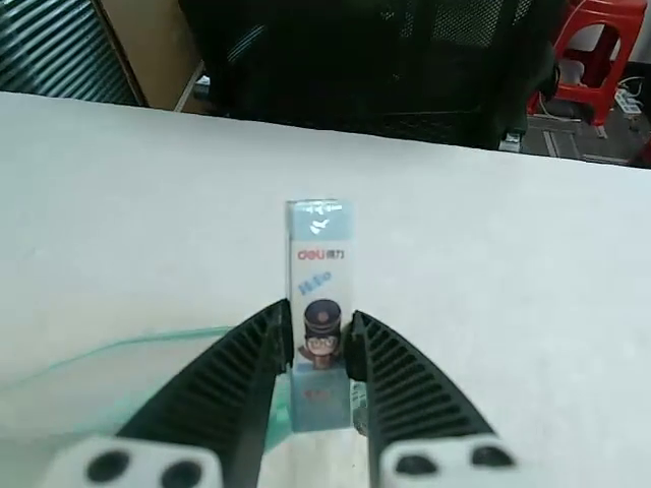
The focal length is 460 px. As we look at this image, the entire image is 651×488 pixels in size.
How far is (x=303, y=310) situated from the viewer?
13.3cm

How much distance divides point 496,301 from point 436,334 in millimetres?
58

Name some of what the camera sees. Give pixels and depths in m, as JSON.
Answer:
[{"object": "stationery packet", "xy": [318, 264], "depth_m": 0.132}]

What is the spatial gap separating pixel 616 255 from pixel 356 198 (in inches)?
8.72

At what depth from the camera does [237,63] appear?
58.1cm

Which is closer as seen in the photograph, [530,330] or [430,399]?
[430,399]

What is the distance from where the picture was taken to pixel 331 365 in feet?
0.447

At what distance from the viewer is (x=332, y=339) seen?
0.444 ft

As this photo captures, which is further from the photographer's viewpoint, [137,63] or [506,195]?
[137,63]

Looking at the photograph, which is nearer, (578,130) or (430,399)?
(430,399)

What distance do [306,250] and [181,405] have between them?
0.182 feet

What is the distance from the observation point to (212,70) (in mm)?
605

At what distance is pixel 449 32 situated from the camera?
1.576 feet

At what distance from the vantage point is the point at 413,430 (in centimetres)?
8.5

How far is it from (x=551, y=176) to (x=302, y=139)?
0.812 feet

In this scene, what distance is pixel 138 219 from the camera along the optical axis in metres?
0.392

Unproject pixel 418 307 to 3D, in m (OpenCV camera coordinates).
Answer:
(0.062, 0.047, 0.340)

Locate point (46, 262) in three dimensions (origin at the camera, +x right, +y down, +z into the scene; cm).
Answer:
(-22.4, 1.4, 35.7)
